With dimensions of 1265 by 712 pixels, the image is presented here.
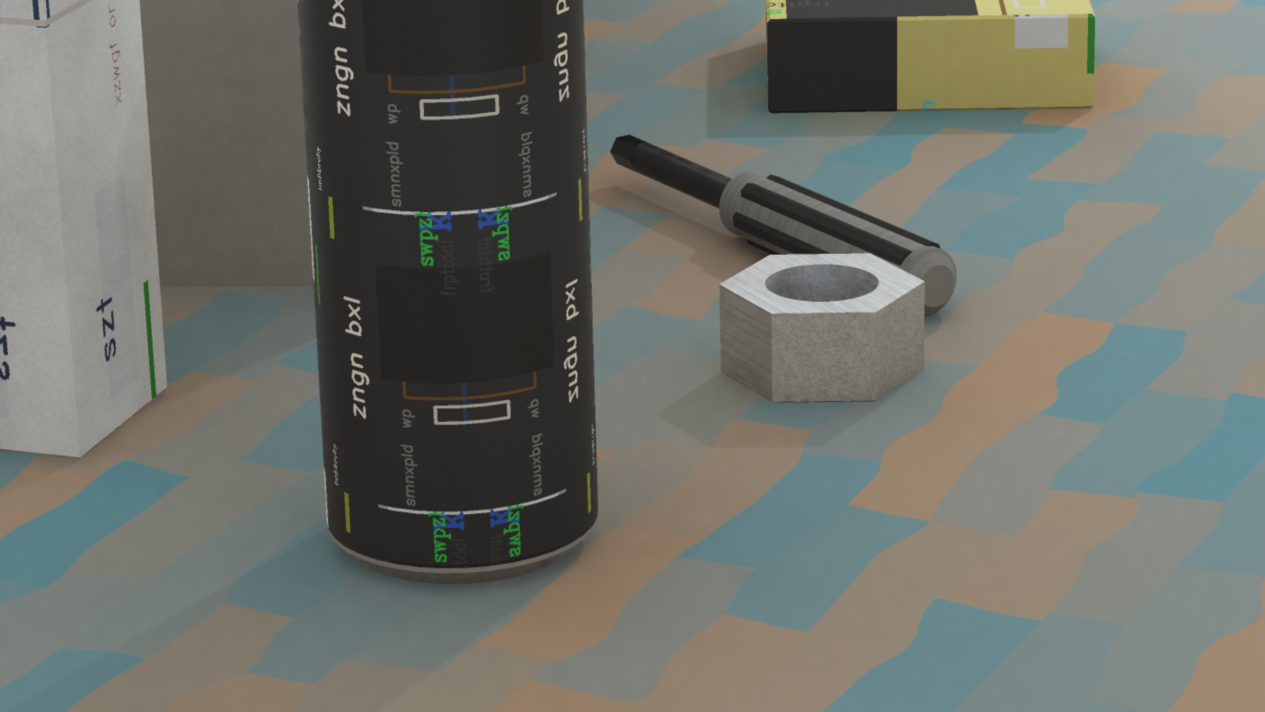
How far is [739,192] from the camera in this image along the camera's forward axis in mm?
894

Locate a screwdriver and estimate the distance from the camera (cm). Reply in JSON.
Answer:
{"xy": [793, 217], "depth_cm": 87.6}

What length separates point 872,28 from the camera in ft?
3.260

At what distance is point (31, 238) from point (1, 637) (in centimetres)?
10.2

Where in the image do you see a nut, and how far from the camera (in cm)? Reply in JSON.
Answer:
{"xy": [822, 327], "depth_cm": 79.5}

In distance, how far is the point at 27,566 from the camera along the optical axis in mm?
728

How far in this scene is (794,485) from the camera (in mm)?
758

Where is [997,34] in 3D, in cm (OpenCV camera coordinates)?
(9.7, -8.5, 99.3)

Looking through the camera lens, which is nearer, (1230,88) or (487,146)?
(487,146)

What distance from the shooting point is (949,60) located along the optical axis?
3.268ft

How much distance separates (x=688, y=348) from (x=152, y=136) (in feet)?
0.452

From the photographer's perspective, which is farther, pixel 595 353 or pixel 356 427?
pixel 595 353

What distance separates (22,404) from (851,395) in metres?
0.175

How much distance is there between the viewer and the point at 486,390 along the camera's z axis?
2.292 feet

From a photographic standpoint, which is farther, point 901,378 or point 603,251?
point 603,251

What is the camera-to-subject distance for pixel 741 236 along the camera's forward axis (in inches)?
35.39

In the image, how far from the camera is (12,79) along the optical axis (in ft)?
2.473

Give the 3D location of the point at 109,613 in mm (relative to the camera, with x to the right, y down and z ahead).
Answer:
(-98, 49, 706)

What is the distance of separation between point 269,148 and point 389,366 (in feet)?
0.597
